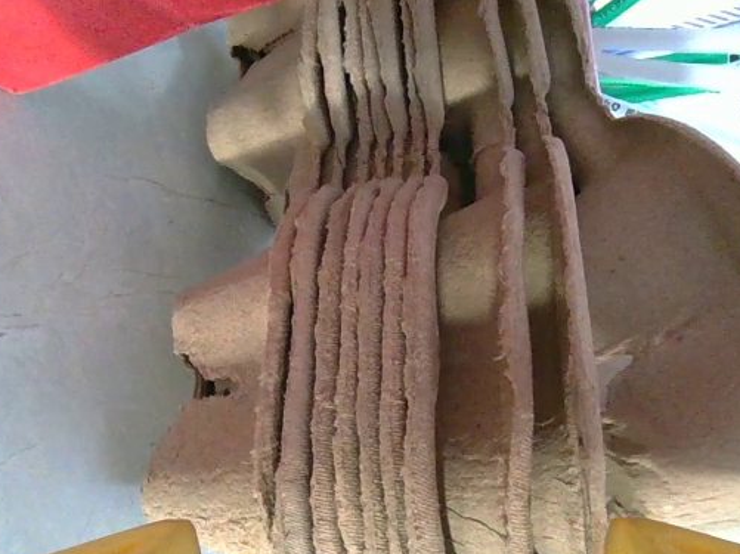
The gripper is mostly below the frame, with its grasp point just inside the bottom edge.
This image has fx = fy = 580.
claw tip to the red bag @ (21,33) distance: 12 centimetres
